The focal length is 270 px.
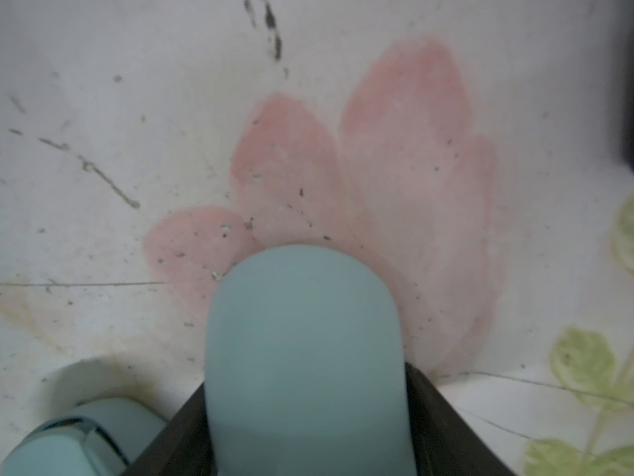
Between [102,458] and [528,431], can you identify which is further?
[528,431]

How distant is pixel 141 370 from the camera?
101 millimetres

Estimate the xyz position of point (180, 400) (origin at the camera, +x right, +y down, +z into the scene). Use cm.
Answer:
(-5.5, 6.1, 10.7)

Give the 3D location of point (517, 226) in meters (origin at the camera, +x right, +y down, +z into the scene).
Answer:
(0.057, -0.003, 0.077)

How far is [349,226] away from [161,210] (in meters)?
0.06

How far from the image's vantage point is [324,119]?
6.8cm

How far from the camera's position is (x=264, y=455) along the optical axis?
0.216 ft

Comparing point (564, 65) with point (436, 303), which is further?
point (436, 303)

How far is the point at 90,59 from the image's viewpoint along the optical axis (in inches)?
2.50

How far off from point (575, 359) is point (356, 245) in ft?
0.28

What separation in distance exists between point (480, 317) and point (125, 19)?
125mm

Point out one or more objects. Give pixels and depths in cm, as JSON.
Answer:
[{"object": "blue mouse", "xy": [302, 329], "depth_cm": 6.9}]

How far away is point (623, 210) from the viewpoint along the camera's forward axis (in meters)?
0.07

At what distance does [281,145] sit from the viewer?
7.0 cm

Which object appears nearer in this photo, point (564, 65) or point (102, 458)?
point (564, 65)

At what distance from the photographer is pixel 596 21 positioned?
2.35 inches

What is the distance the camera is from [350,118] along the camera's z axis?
6.8 centimetres

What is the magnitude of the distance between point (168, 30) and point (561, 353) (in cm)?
14.8
